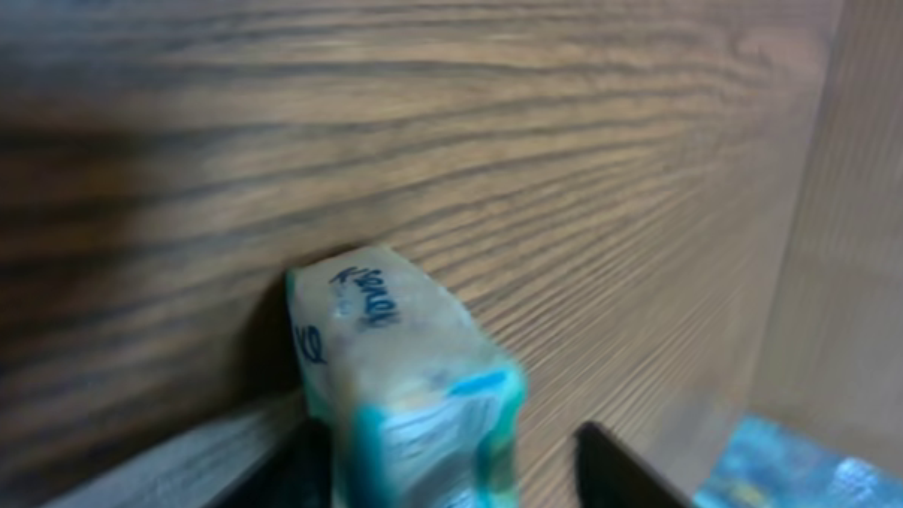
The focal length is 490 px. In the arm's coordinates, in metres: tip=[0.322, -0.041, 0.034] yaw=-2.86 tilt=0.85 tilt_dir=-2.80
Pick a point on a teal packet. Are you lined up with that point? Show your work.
Teal packet: pixel (416, 387)
Spot straight below the gripper: (347, 369)
Error right in the picture ~ -0.015 m (as if seen from straight overhead; perspective puts the point's pixel right of the landing spot)
Error up in the picture ~ 0.024 m (as if seen from straight overhead; perspective puts the point's pixel below the landing spot)
Picture right, in the arm's axes = (cos(yaw), sin(yaw)) = (cos(-2.86), sin(-2.86)) = (-0.961, -0.278)
Picture up, in the arm's axes = (-sin(yaw), cos(yaw)) = (0.278, -0.961)
Move = error right * picture right + error up * picture up = -0.015 * (-0.961, -0.278) + 0.024 * (0.278, -0.961) = (0.021, -0.019) m
New position = tip + move = (0.322, -0.041) + (0.021, -0.019) = (0.343, -0.060) m
Length of the move = sqrt(0.021**2 + (-0.019)**2) = 0.028 m
Lined up (within 0.02 m)? 0.028 >= 0.02, so no
